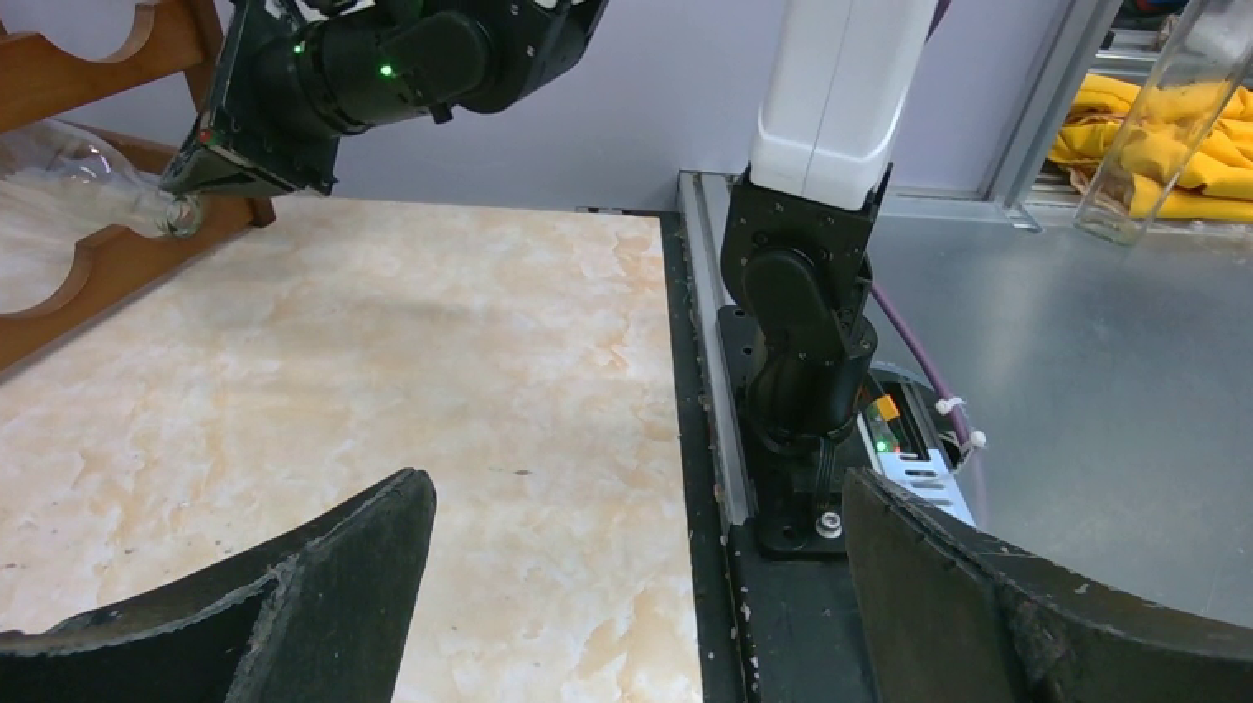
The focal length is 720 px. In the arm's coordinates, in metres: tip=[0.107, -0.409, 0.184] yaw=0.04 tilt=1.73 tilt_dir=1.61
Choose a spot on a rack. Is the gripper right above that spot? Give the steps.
Rack: pixel (27, 83)
Going straight down, the gripper lands: below the image
Offset right in the image ≈ -0.312 m
Offset up in the image ≈ 0.281 m
Image right, in the arm's axes = (cos(yaw), sin(yaw)) = (cos(0.04), sin(0.04)) = (0.999, 0.040)
Image up, in the arm's axes = (-sin(yaw), cos(yaw)) = (-0.040, 0.999)
Move = offset right × image right + offset up × image up = -0.312 × (0.999, 0.040) + 0.281 × (-0.040, 0.999) = (-0.323, 0.268) m
New position = tip + move = (0.107, -0.409) + (-0.323, 0.268) = (-0.216, -0.141) m
Length of the move = √((-0.323)² + 0.268²) = 0.420 m
Lined up (within 0.02 m)? 0.420 ≥ 0.02, so no
